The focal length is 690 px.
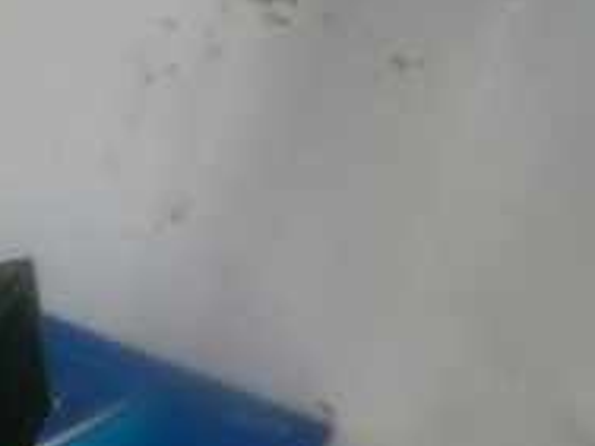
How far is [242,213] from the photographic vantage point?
374 millimetres

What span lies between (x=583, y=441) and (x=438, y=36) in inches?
8.53

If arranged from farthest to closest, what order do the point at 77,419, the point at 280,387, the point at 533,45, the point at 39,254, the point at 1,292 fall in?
the point at 39,254 → the point at 280,387 → the point at 533,45 → the point at 77,419 → the point at 1,292

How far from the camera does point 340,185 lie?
0.360 m

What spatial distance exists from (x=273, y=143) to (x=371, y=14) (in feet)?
0.266

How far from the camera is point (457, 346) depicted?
35.5 centimetres

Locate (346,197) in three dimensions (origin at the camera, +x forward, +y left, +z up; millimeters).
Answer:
(360, -25, 13)

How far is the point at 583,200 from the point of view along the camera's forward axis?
0.335 m

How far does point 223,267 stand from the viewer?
380 mm

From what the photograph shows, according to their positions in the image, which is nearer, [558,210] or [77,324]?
[558,210]

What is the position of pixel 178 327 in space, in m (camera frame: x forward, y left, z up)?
(0.390, 0.068, -0.060)

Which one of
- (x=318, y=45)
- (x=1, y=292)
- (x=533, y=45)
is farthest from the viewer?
(x=318, y=45)

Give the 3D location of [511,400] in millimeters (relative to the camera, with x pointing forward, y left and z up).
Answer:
(352, -110, -92)

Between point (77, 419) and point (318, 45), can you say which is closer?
point (77, 419)

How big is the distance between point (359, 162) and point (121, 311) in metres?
0.163

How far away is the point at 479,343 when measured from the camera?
0.352 metres

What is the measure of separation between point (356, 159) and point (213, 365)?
0.141m

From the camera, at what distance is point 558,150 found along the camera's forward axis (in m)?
0.335

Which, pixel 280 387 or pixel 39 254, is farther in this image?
pixel 39 254

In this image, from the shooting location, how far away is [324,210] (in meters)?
0.364

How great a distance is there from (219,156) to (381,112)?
89 millimetres

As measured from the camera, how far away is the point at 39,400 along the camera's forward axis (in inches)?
3.61

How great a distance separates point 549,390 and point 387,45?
192 mm
